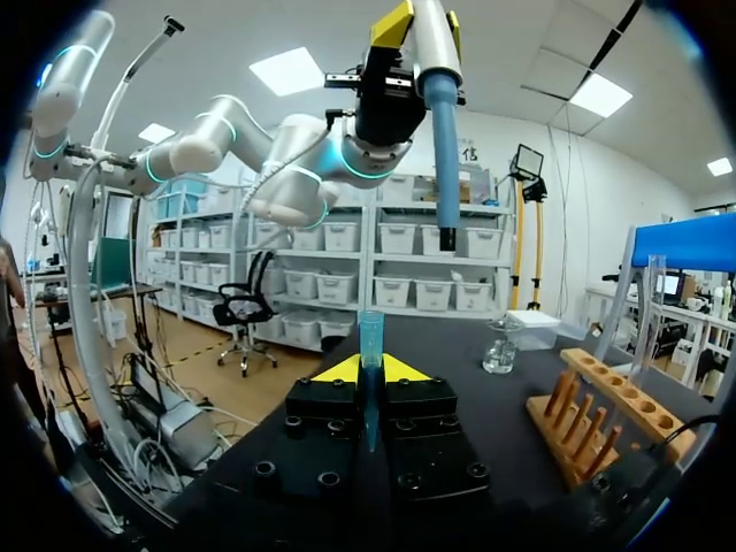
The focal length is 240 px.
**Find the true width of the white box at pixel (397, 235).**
About 25 centimetres

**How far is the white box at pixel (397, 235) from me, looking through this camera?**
About 185 centimetres

